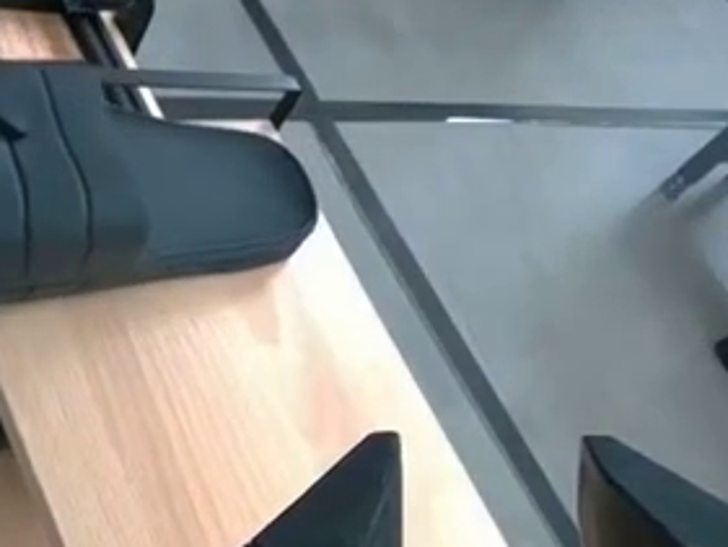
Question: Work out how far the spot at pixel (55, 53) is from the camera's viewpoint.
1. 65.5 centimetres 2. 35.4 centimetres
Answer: 1. 65.5 centimetres

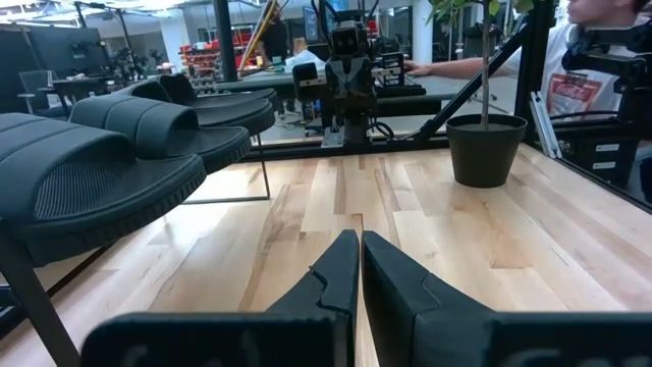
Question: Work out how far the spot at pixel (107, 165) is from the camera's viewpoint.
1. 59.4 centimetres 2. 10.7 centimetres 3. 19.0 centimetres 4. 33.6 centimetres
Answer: 3. 19.0 centimetres

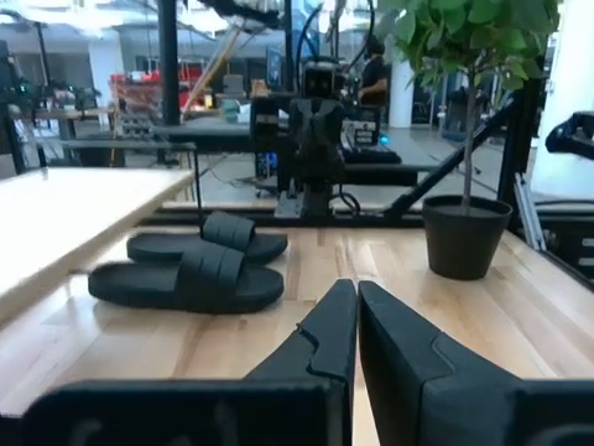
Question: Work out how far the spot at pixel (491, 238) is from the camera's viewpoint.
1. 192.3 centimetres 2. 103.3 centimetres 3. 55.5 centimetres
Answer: 3. 55.5 centimetres

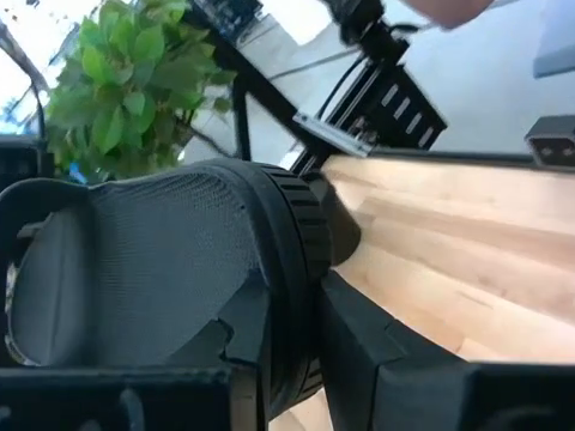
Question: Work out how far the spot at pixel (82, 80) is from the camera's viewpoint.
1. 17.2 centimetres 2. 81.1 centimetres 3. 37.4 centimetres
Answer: 3. 37.4 centimetres

